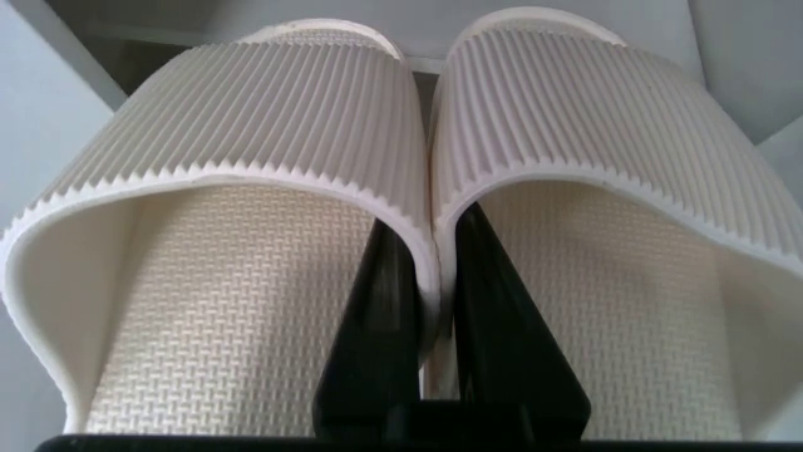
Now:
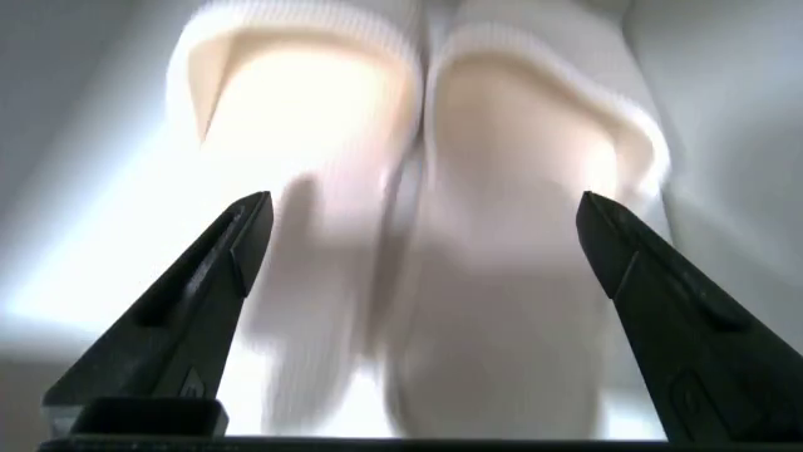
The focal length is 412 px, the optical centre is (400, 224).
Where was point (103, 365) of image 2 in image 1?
on the gripper
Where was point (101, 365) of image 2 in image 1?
on the gripper
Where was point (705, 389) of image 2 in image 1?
on the gripper
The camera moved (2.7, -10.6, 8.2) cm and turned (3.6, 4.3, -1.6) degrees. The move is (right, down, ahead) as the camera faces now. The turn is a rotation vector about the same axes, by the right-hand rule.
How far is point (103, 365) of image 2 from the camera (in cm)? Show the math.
Match in image 1: it moves with the camera, so can't triangulate
Depth by eye ≈ 6.5 cm
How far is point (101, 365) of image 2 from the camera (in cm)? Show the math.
Match in image 1: it moves with the camera, so can't triangulate
Depth by eye ≈ 6.5 cm
